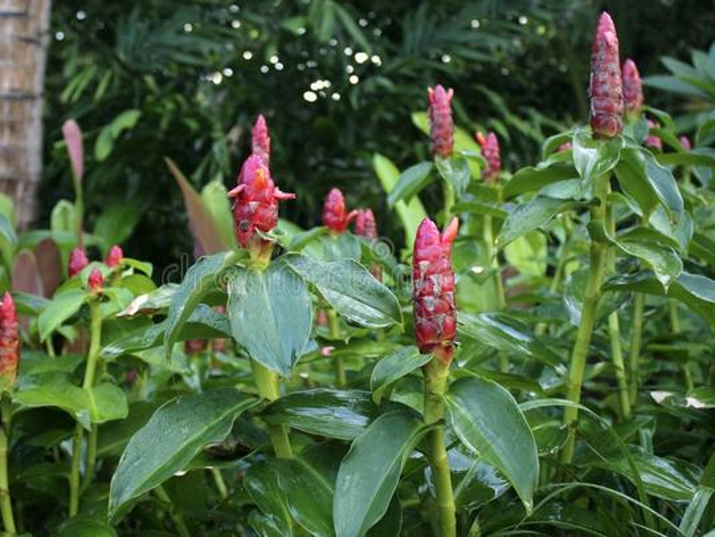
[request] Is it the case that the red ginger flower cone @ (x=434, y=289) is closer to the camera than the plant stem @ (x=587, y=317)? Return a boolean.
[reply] true
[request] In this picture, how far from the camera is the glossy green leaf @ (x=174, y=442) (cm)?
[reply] Maybe 116.8 cm.
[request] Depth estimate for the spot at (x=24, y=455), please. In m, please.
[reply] I'd estimate 1.524 m.
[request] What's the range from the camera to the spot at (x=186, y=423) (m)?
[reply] Roughly 1.185 m.
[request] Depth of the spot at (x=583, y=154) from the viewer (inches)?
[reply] That's 51.5 in.
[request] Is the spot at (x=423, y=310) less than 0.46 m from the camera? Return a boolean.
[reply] false
